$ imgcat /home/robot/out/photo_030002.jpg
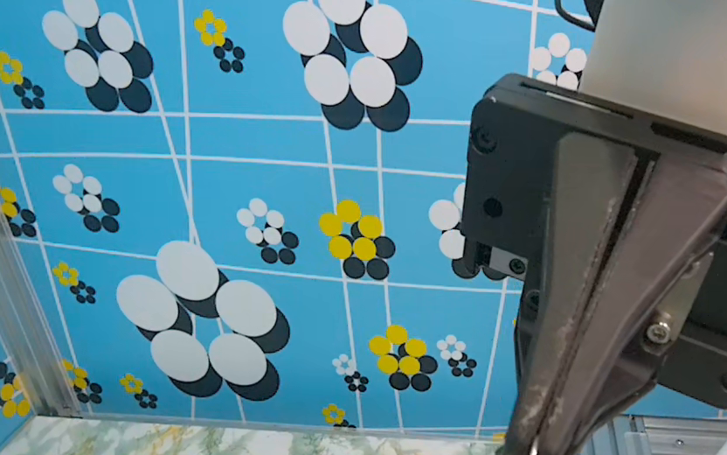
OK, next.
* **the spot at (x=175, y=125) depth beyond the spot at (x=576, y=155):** 0.564 metres
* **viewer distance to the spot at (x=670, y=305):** 0.134 metres
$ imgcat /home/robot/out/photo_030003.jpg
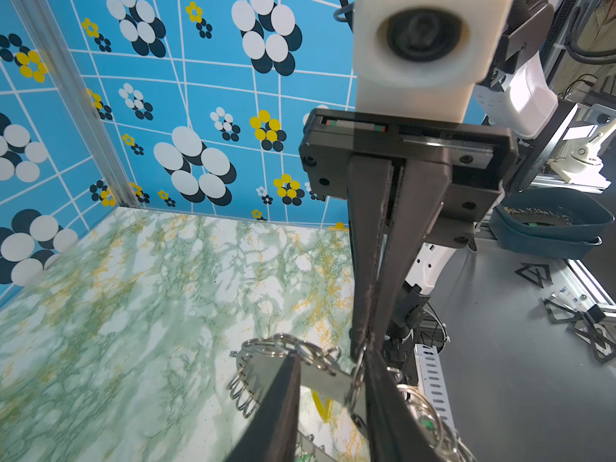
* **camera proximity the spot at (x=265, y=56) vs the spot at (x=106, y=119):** The spot at (x=265, y=56)
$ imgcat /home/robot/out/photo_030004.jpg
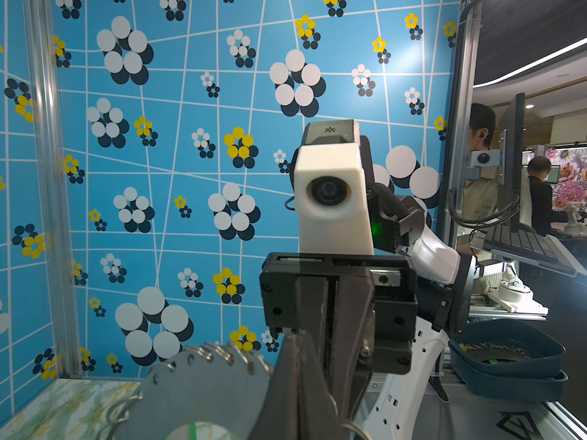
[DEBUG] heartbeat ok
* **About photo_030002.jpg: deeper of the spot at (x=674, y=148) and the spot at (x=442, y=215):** The spot at (x=442, y=215)
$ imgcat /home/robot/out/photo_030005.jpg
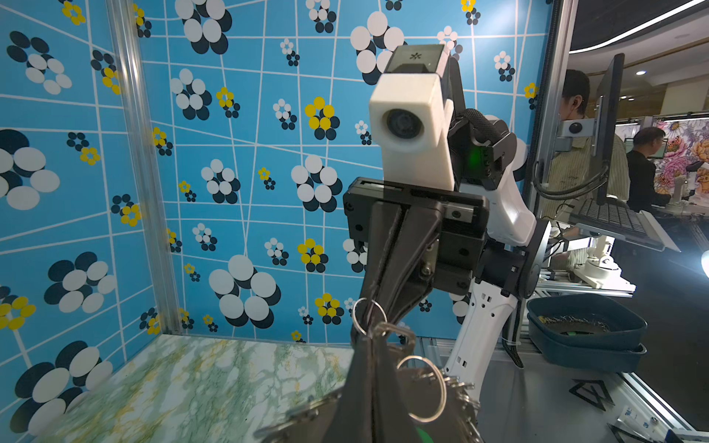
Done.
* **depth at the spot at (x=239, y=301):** 0.756 metres
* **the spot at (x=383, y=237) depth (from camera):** 0.153 metres
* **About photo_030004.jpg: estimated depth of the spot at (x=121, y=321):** 0.715 metres
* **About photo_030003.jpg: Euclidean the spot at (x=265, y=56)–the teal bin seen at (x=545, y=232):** 0.779 metres
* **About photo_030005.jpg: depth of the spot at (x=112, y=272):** 0.605 metres
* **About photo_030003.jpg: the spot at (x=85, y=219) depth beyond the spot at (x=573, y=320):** 0.204 metres
